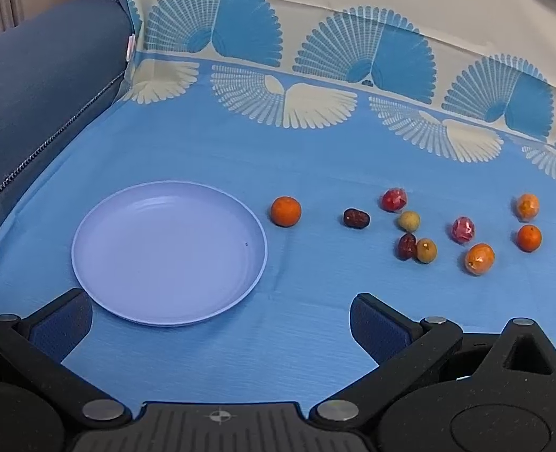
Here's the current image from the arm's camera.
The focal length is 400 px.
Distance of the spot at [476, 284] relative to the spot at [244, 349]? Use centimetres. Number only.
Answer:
28.0
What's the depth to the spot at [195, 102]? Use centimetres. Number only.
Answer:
65.7
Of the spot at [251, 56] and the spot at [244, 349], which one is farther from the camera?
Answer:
spot at [251, 56]
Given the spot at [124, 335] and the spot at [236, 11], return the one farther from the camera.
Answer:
spot at [236, 11]
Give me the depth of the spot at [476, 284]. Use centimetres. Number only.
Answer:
42.7
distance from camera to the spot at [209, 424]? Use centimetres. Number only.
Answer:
5.5
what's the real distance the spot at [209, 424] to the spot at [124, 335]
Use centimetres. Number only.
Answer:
31.0
